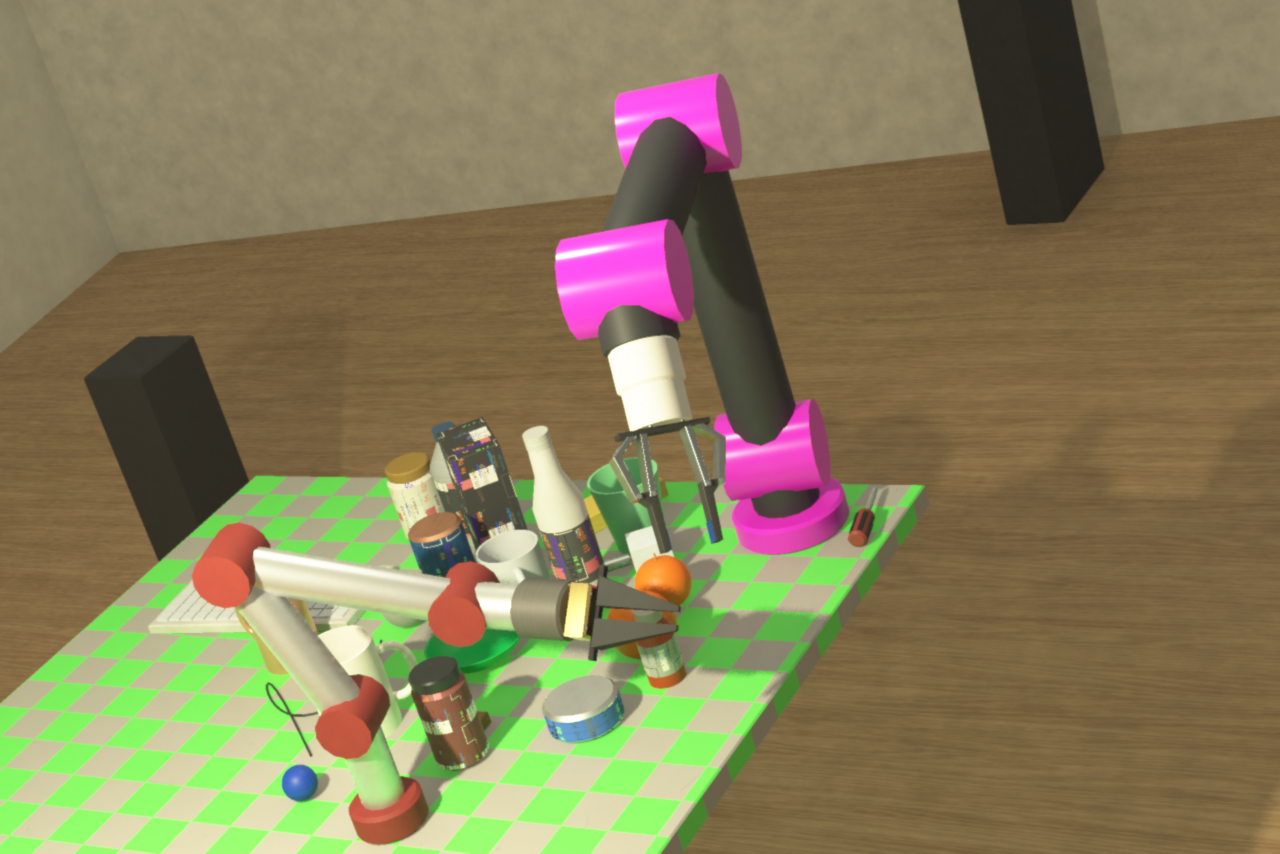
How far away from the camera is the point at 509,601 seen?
2.405 m

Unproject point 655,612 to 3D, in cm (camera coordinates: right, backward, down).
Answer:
(1.7, -260.1, 20.0)

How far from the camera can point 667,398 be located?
2.389m

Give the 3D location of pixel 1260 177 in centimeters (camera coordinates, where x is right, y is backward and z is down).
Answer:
(133.9, -520.8, -53.8)

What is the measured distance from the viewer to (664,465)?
4747 millimetres

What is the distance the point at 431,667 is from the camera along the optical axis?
2572 millimetres

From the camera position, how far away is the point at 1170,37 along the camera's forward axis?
17.983 feet

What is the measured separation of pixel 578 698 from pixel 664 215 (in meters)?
0.530

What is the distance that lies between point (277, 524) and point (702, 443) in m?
1.643

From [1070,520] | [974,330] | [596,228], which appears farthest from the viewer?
[596,228]

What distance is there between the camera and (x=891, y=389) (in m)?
4.776

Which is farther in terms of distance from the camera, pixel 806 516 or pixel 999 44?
pixel 999 44

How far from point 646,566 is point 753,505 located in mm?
173

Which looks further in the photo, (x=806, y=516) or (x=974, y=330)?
(x=974, y=330)

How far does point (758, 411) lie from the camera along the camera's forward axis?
2763 mm

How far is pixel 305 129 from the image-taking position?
6436 millimetres

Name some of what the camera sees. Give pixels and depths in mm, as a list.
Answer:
- bottle (660, 653): 2612 mm
- jar (448, 713): 2557 mm

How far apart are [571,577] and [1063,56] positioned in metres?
2.837
